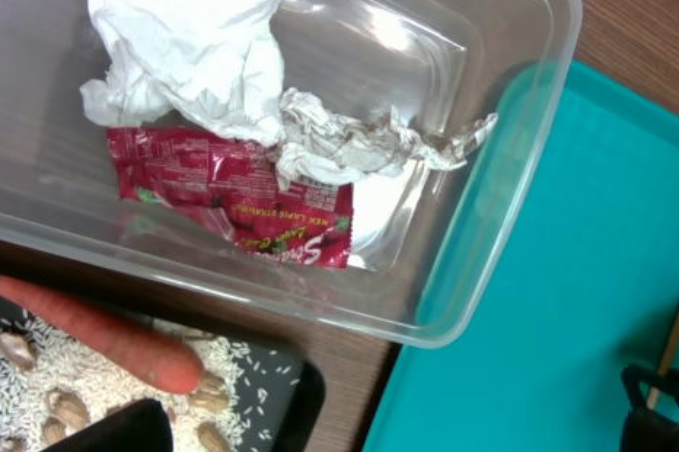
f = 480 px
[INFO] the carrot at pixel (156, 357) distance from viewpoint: 26.9 centimetres.
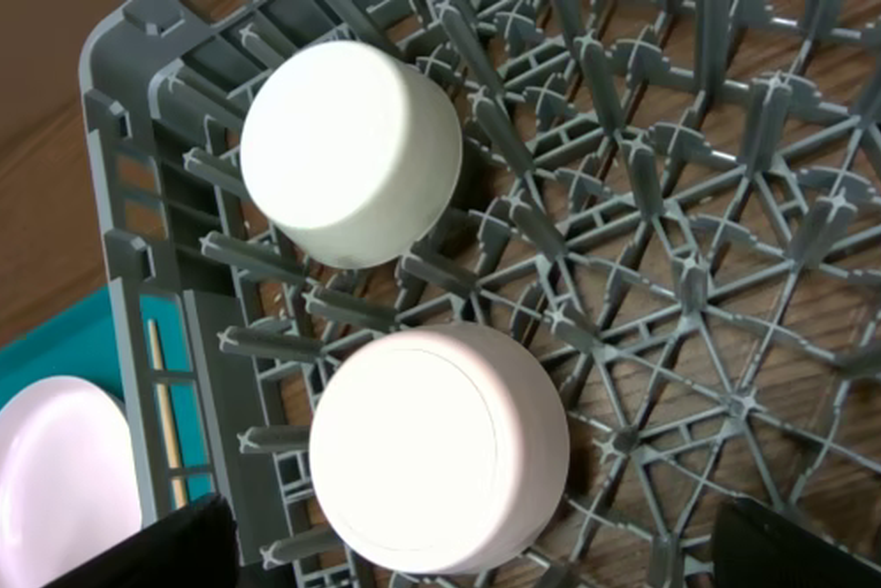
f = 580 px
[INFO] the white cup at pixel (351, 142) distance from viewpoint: 26.6 centimetres.
